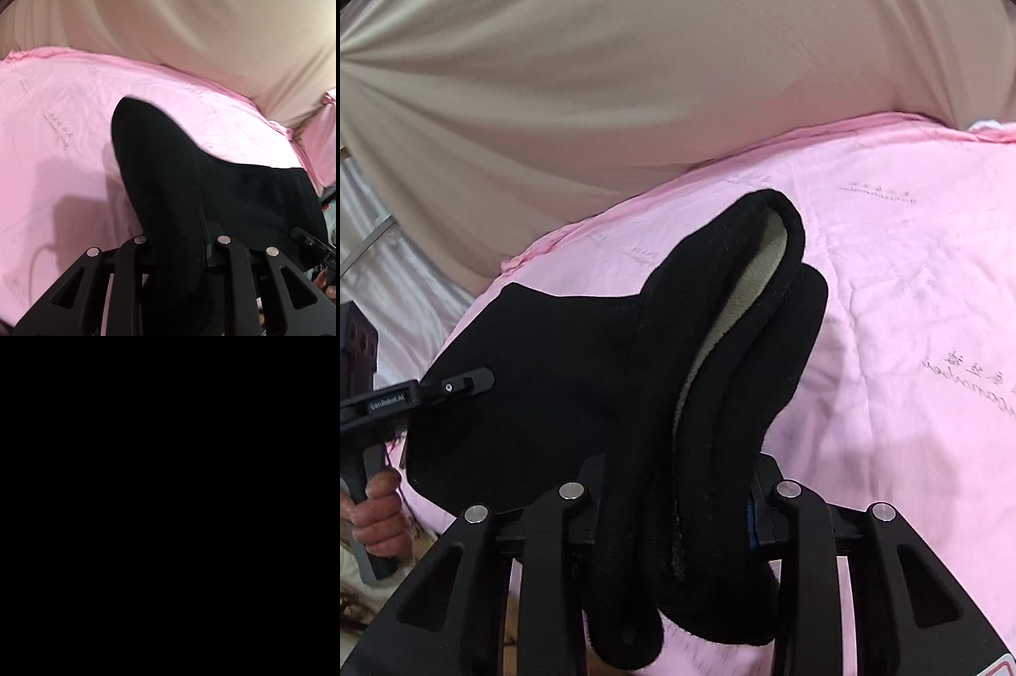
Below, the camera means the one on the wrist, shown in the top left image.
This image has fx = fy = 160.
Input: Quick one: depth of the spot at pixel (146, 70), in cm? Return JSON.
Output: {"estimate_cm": 44.2}
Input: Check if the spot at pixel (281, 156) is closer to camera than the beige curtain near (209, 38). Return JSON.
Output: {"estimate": false}
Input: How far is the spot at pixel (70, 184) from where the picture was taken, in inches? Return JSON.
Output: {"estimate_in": 7.3}
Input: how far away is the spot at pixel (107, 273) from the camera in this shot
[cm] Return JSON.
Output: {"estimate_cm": 6.6}
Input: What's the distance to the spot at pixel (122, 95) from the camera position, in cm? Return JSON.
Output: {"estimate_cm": 34.1}
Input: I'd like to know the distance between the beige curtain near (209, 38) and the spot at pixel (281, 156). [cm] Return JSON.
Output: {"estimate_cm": 48.1}
